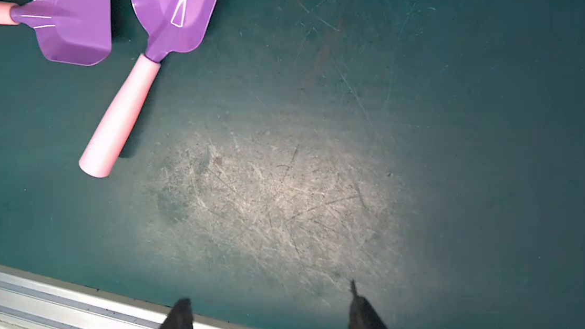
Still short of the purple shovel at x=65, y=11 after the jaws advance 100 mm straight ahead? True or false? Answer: true
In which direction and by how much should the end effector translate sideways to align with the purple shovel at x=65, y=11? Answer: left 7 in
